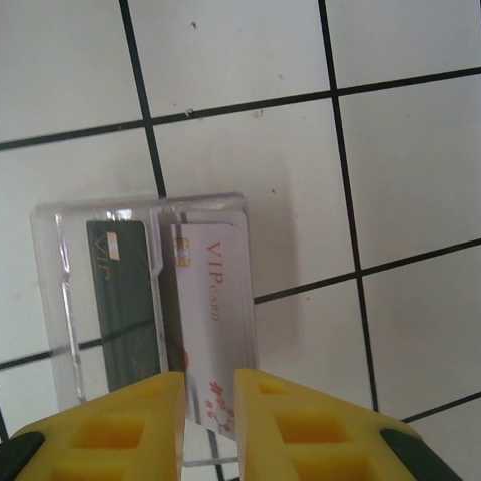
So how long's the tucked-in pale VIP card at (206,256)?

0.085 m

